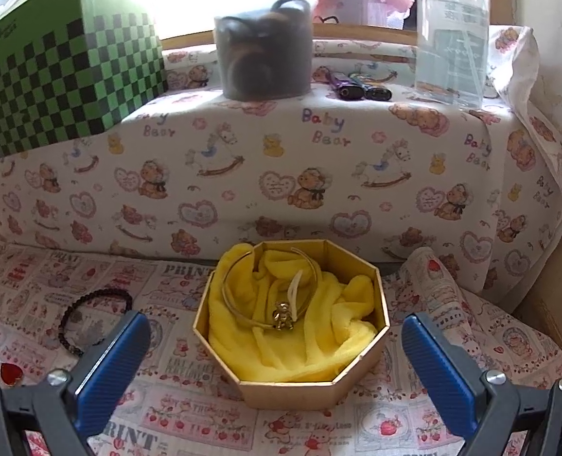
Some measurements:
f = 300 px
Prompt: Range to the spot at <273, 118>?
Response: The camera is 20.1 cm from the spot at <273, 118>.

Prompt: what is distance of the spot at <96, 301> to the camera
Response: It's 23.0 cm away.

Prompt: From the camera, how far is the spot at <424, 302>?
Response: Roughly 20.9 cm.

